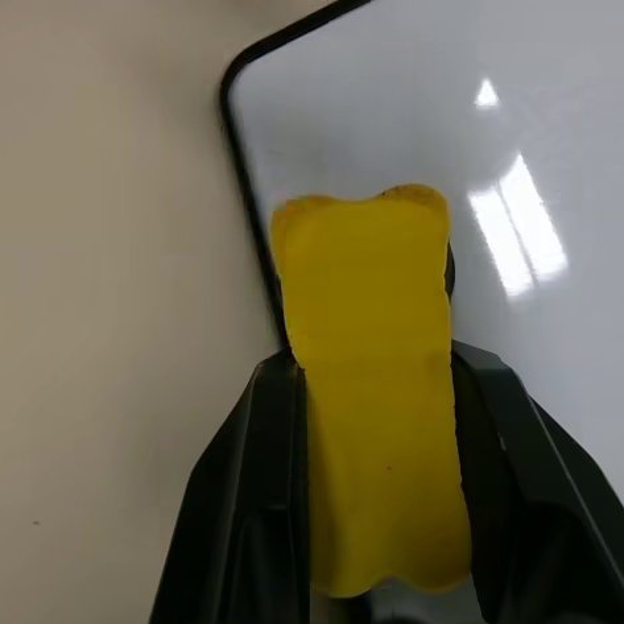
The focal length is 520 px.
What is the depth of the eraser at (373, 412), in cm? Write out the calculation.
True size ≈ 6.2 cm
Edges: (358, 200), (385, 578)
Size in the image = √((385 − 358)² + (578 − 200)²) = 379 px
Distance = focal length × true size ÷ size in the image = 520 × 6.2 ÷ 379 = 8.5 cm
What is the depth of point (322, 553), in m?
0.08
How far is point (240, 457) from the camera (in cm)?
6.7
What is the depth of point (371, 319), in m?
0.09
